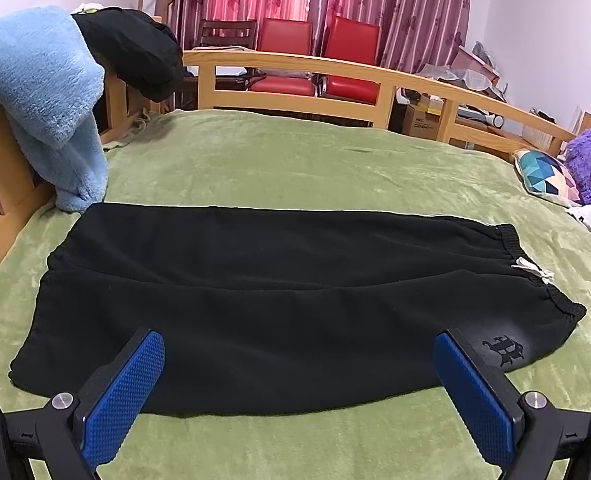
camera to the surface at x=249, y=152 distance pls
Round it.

That's 0.87 m.

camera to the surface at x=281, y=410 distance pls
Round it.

That's 0.32 m.

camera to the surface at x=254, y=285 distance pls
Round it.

That's 0.47 m.

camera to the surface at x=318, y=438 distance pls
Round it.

That's 0.30 m.

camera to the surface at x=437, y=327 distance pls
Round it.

That's 0.41 m.

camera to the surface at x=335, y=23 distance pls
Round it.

That's 1.89 m.

